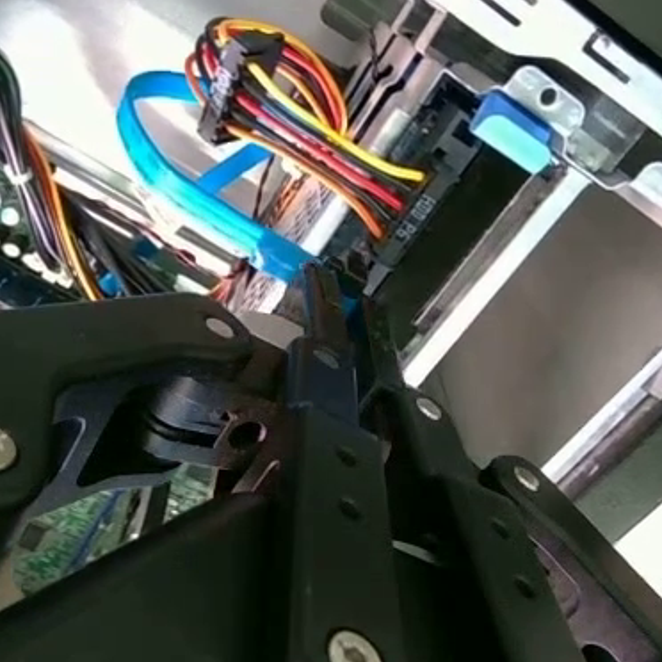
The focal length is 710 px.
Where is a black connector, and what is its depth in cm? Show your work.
Position in the image: (255, 48)
Endpoints: (208, 141), (262, 33)
Size in the image = √((262 − 208)² + (141 − 33)²) = 121 px
True size ≈ 2.5 cm
Distance from the camera = focal length × true size / size in the image = 710 × 2.5 / 121 = 14.7 cm
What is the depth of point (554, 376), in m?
0.229
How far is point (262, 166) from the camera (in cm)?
27.1
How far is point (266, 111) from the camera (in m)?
0.148
